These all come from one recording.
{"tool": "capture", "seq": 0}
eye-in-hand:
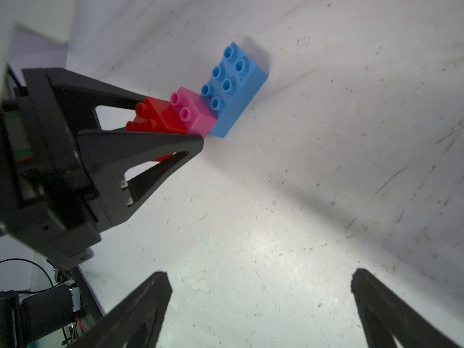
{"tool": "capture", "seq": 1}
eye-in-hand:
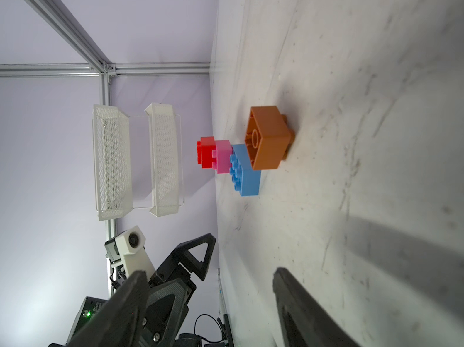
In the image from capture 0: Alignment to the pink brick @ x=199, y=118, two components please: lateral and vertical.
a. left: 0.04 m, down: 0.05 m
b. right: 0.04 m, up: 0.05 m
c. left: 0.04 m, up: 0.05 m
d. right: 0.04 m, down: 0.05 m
c
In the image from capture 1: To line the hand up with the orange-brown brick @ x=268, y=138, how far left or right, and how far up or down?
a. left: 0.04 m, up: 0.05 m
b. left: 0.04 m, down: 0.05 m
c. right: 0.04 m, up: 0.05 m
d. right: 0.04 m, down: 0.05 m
c
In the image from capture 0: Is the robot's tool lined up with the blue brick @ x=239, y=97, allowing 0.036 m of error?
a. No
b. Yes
a
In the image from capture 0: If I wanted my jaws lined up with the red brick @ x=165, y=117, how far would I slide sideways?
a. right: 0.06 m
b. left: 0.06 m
b
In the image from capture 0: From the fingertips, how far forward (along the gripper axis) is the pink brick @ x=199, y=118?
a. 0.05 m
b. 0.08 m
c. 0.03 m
b
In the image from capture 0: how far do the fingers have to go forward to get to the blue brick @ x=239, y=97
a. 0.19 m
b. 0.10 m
b
